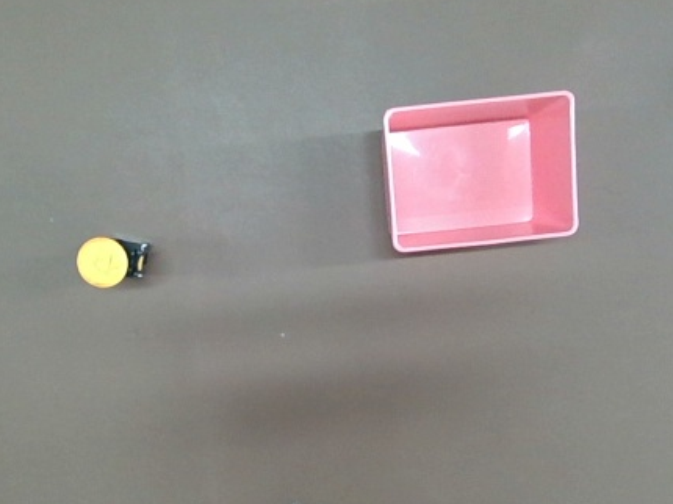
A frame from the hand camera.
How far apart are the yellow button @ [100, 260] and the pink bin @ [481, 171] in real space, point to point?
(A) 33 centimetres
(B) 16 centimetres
A
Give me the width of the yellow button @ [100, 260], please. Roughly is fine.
4 centimetres
